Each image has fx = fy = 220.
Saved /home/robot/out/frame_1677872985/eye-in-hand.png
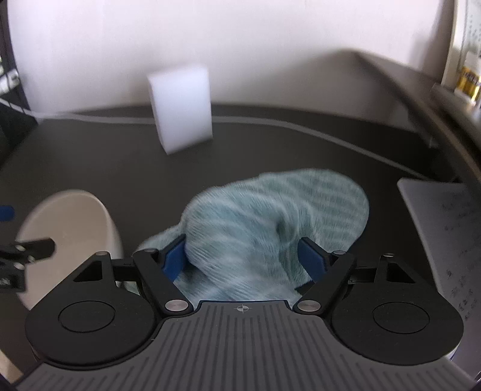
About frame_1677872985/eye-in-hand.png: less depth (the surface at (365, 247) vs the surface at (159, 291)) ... surface at (159, 291)
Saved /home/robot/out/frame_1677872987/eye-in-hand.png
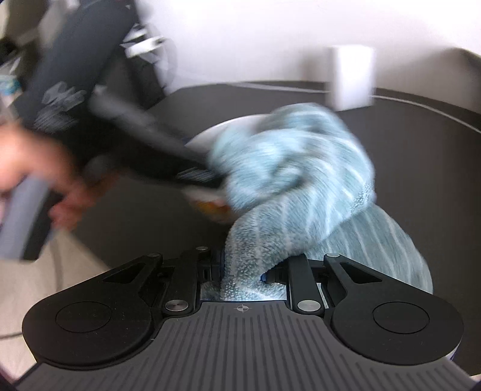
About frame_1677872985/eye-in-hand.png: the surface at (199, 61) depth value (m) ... 0.266
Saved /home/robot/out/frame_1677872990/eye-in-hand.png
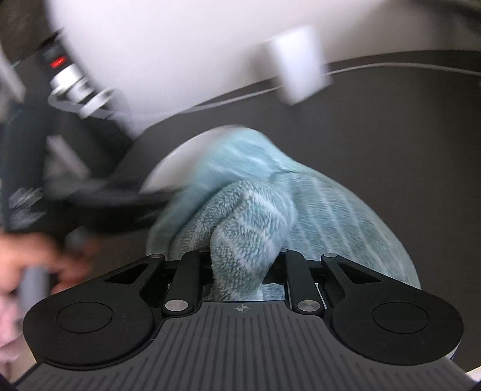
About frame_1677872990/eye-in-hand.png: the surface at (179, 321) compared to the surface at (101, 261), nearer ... surface at (179, 321)
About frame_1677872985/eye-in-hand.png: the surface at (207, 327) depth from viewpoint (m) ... 0.052
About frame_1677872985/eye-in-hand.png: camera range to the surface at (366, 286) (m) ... 0.065
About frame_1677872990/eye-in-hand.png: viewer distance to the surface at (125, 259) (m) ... 0.233
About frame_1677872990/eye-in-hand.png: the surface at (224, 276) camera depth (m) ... 0.093
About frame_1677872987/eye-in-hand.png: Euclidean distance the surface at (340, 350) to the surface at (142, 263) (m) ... 0.078
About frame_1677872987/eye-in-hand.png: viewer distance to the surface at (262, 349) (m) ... 0.044
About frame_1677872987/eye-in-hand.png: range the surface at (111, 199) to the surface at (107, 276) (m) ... 0.201
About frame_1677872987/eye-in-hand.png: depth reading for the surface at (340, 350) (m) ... 0.041
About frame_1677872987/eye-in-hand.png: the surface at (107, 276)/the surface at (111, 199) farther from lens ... surface at (111, 199)
